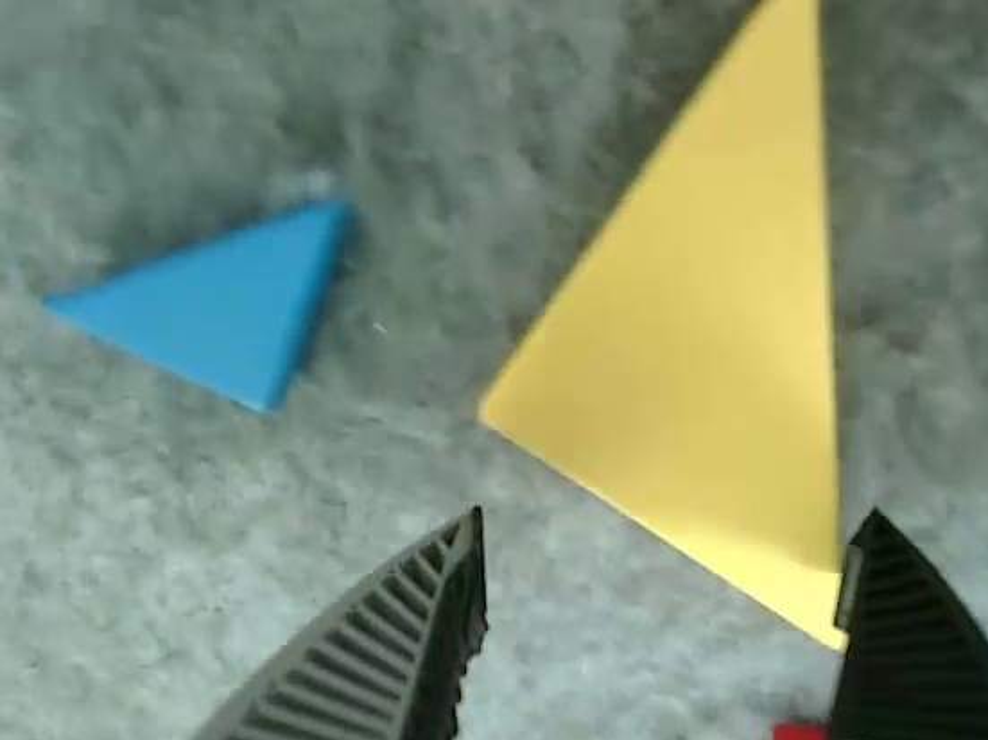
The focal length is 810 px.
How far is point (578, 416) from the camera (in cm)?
12.6
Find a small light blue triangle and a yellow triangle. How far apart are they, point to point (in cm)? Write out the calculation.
Small light blue triangle: at (225, 314), depth ~ 12.0 cm
Yellow triangle: at (718, 359), depth ~ 12.0 cm
Difference across the image ~ 7.3 cm
Depth difference = 12.0 - 12.0 = 0.0 cm
Total distance = sqrt(difference across the image**2 + depth difference**2) = sqrt(7.3**2 + 0.0**2) = 7.3 cm
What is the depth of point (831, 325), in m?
0.120
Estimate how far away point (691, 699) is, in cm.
15.3
